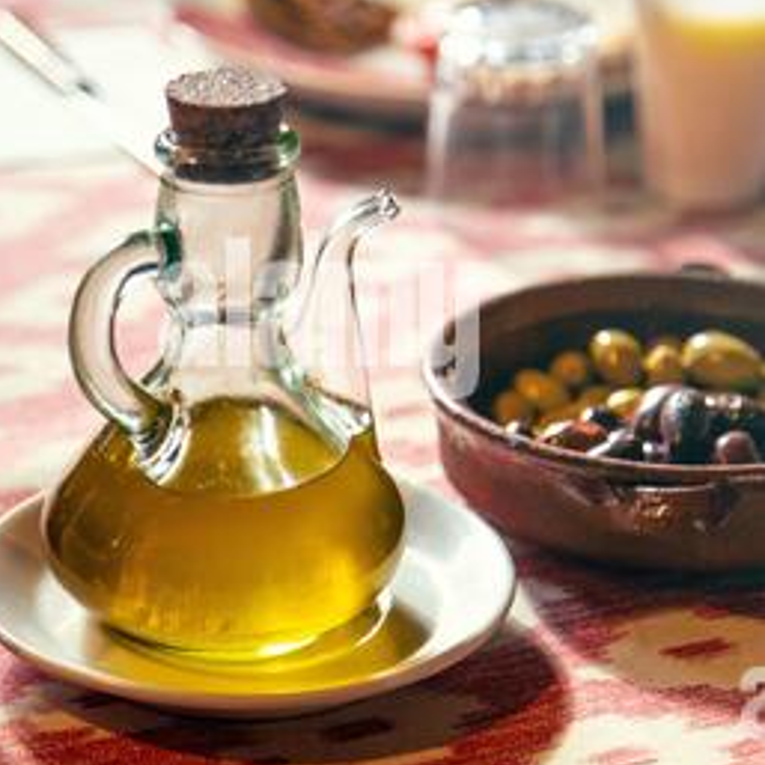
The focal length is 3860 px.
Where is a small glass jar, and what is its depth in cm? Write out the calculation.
Location: (516, 105)
Edges: (501, 200), (531, 1)
Apparent size = sqrt((531 - 501)^2 + (200 - 1)^2) = 201 px
Real size ≈ 8.0 cm
Depth = focal length * real size / apparent size = 3860 * 8.0 / 201 = 153.6 cm
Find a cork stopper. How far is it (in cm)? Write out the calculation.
Location: (224, 111)
Edges: (171, 114), (284, 111)
Apparent size = sqrt((284 - 171)^2 + (114 - 111)^2) = 113 px
Real size ≈ 3.2 cm
Depth = focal length * real size / apparent size = 3860 * 3.2 / 113 = 109.3 cm
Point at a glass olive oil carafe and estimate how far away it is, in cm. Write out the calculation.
Location: (230, 403)
Edges: (224, 653), (236, 75)
Apparent size = sqrt((236 - 224)^2 + (653 - 75)^2) = 578 px
Real size ≈ 16.5 cm
Depth = focal length * real size / apparent size = 3860 * 16.5 / 578 = 110.2 cm
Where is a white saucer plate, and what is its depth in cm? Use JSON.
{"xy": [311, 680], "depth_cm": 110.3}
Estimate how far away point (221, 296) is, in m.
1.107
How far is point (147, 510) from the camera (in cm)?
109.8
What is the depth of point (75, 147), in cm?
159.5
